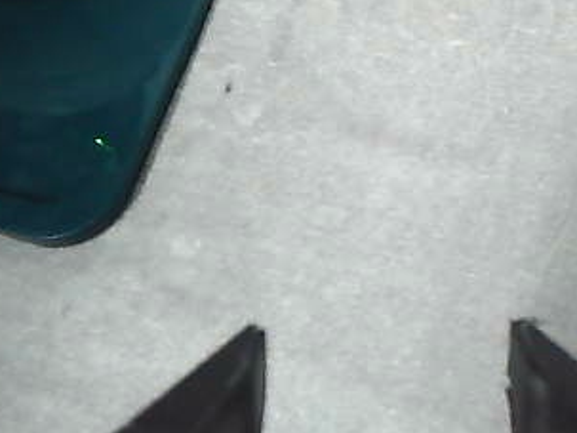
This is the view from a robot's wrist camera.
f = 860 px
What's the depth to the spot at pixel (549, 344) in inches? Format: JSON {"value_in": 4.6}
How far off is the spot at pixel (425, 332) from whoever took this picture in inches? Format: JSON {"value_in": 10.8}
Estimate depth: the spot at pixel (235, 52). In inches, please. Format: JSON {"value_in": 12.5}
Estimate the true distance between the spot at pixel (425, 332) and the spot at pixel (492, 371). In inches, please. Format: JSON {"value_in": 0.9}
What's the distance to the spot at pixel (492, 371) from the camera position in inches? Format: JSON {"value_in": 10.6}
